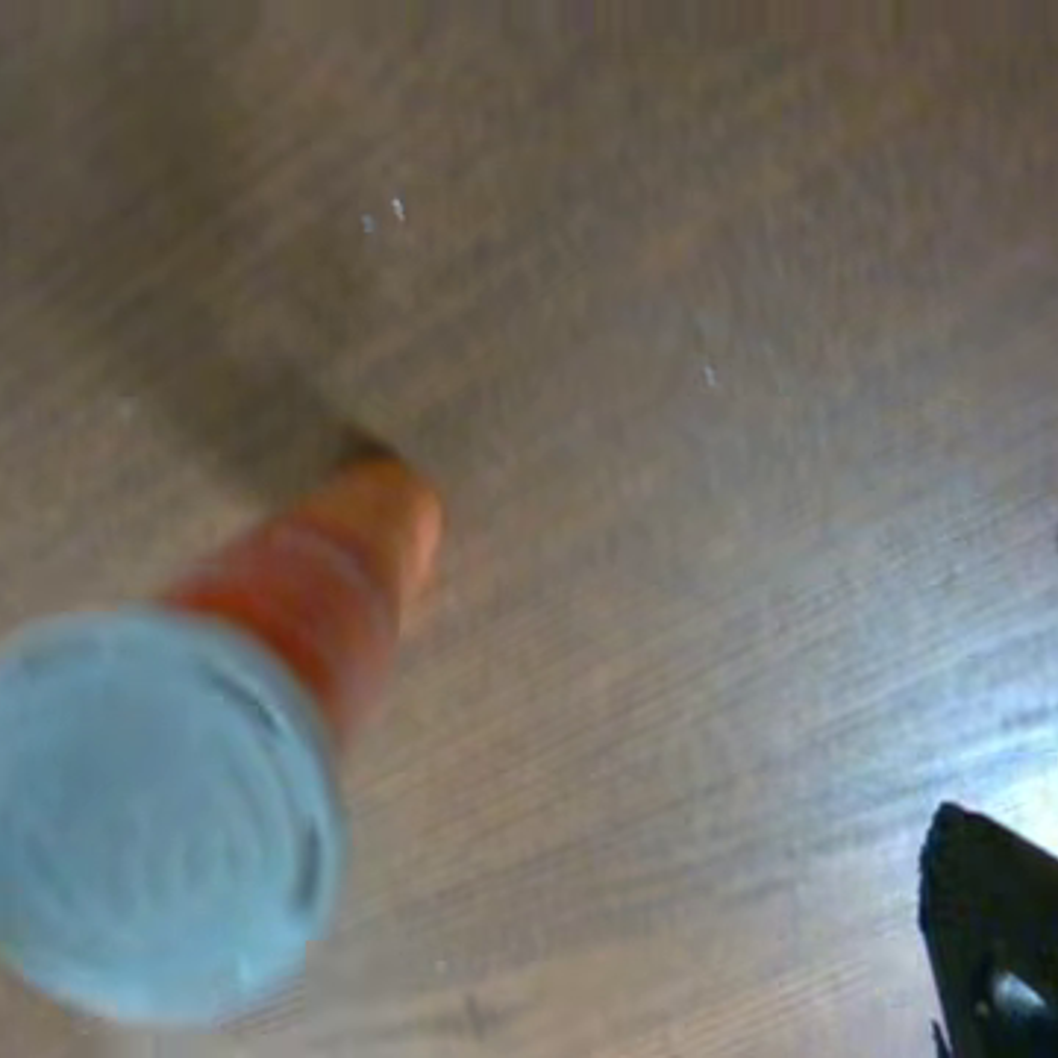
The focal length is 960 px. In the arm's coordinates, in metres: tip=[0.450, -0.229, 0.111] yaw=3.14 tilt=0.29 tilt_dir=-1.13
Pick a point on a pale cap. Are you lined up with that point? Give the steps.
Pale cap: at (148, 806)
Where the gripper would land: (461, 598)
Offset right in the picture: about -0.016 m
Offset up in the picture: about 0.016 m, ignoring height (the point only appears below the landing spot because of the viewpoint)
Picture right, in the arm's axes = (cos(yaw), sin(yaw)) = (cos(3.14), sin(3.14)) = (-1.000, 0.002)
Picture up, in the arm's axes = (-sin(yaw), cos(yaw)) = (-0.002, -1.000)
Move = offset right * picture right + offset up * picture up = -0.016 * (-1.000, 0.002) + 0.016 * (-0.002, -1.000) = (0.016, -0.016) m
Target = tip + move = (0.450, -0.229) + (0.016, -0.016) = (0.466, -0.245) m
Distance to move = sqrt(0.016^2 + (-0.016)^2) = 0.023 m
Lined up (within 0.02 m)? 0.023 >= 0.02, so no
